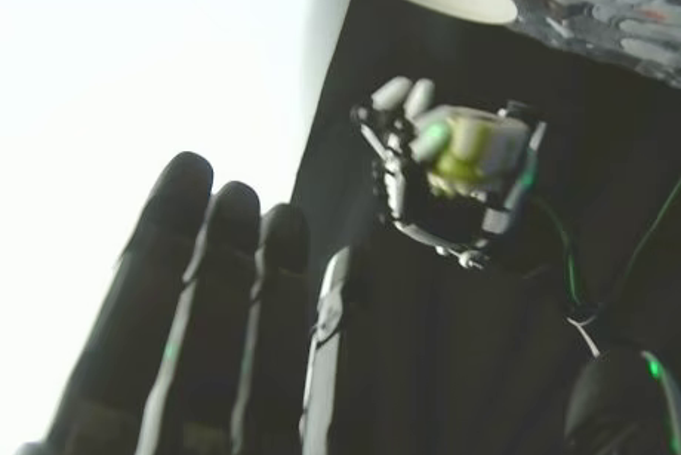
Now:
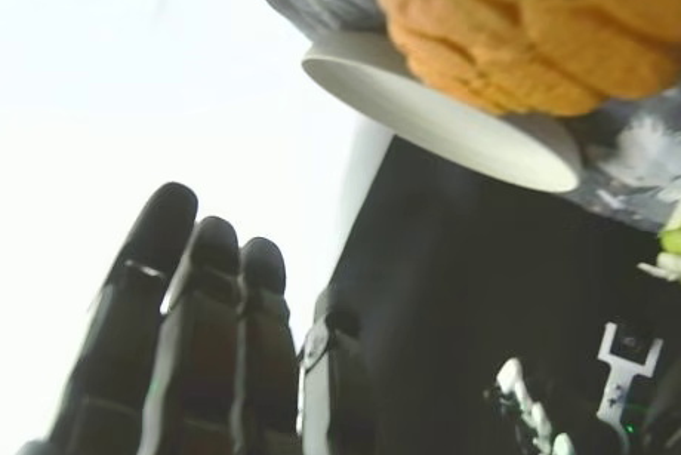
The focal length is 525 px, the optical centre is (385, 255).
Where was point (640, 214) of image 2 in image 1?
[590, 42]
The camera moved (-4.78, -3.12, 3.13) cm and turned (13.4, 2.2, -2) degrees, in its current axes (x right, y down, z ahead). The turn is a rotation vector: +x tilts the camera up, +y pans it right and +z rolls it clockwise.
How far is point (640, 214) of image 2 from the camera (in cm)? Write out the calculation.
In image 1: (590, 42)
Lens distortion: too large to triangulate
Depth by eye ≈ 37.9 cm
